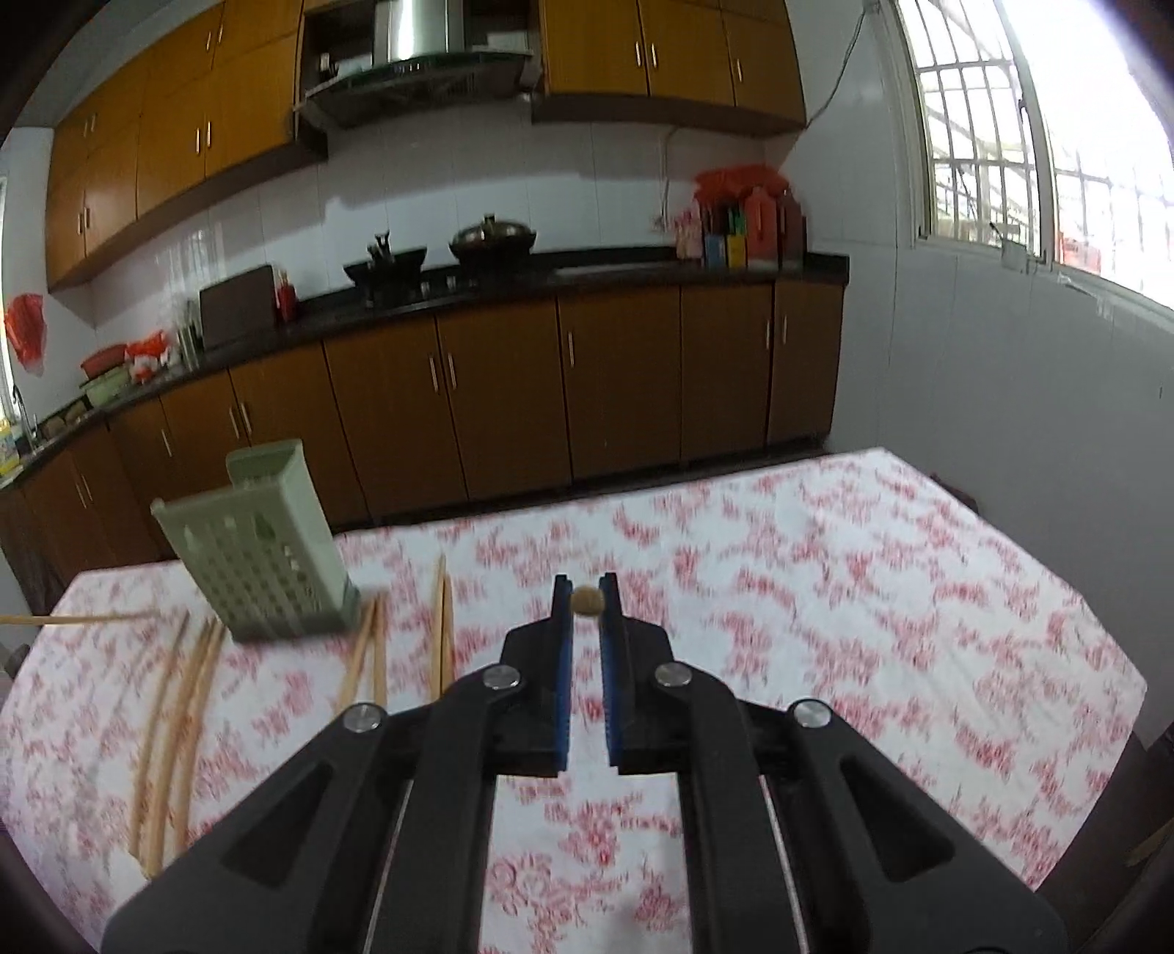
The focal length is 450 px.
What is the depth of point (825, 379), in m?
1.652
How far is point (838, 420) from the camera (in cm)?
172.6
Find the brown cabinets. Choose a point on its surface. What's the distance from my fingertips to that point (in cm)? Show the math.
Where the fingertips would meet: pixel (588, 603), depth ≈ 12.9 cm
Brown cabinets: pixel (513, 390), depth ≈ 140.8 cm
Forward = object depth − fingertip depth = 140.8 − 12.9 = 127.9 cm
Right of the fingertips ≈ -22.7 cm
Down from the fingertips ≈ -32.0 cm
Total distance = √(forward² + right² + down²) = √(127.9² + (-22.7)² + (-32.0)²) = 133.8 cm
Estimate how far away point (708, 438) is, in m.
1.655
